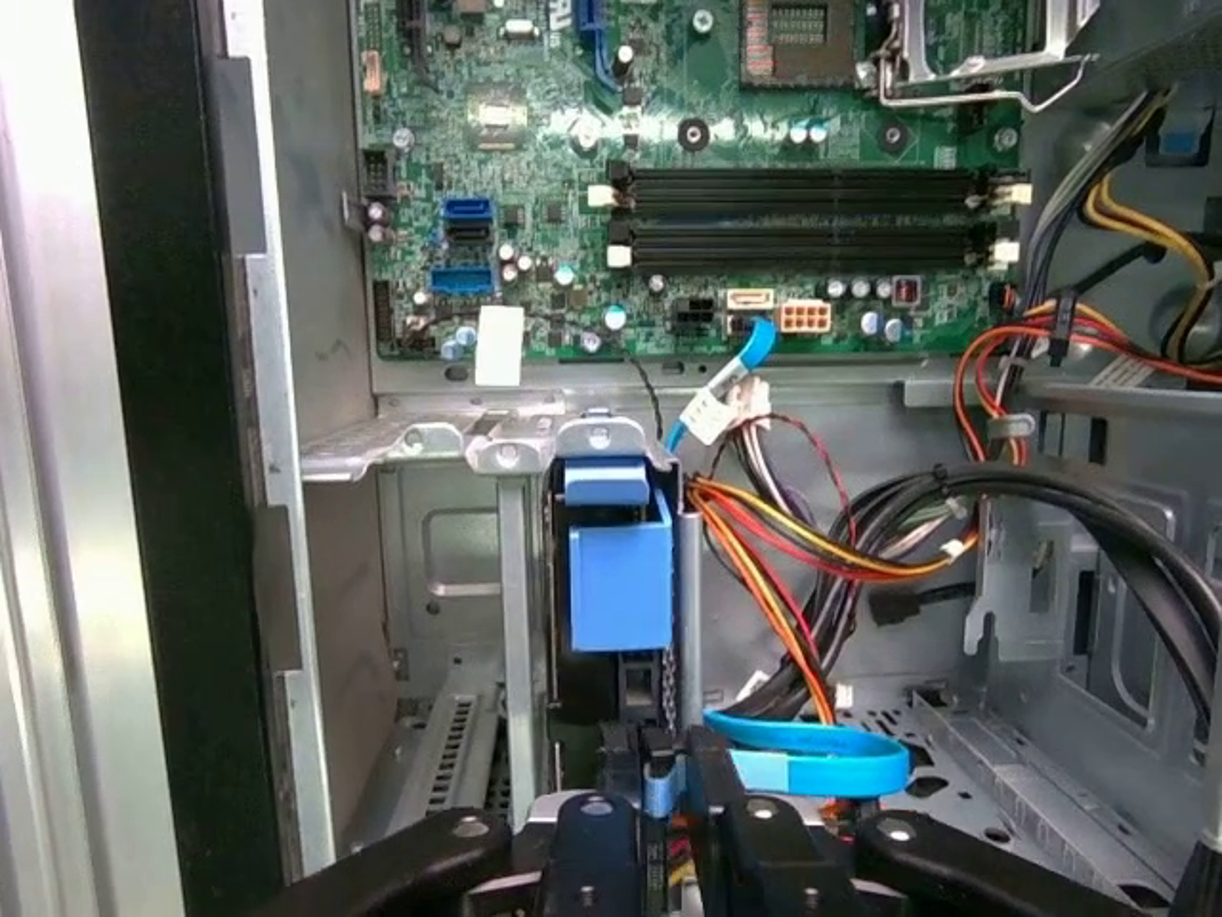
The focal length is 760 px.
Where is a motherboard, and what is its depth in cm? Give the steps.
Pixel: (646, 172)
Edges: (361, 180), (1018, 180)
Apparent span = 1018 − 361 = 657 px
Real span ≈ 23.7 cm
Depth = focal length × real span / apparent span = 760 × 23.7 / 657 = 27.4 cm
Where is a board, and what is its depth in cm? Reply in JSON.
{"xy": [527, 157], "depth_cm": 27.6}
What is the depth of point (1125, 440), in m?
0.240
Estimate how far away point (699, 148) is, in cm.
27.9
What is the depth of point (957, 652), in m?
0.332
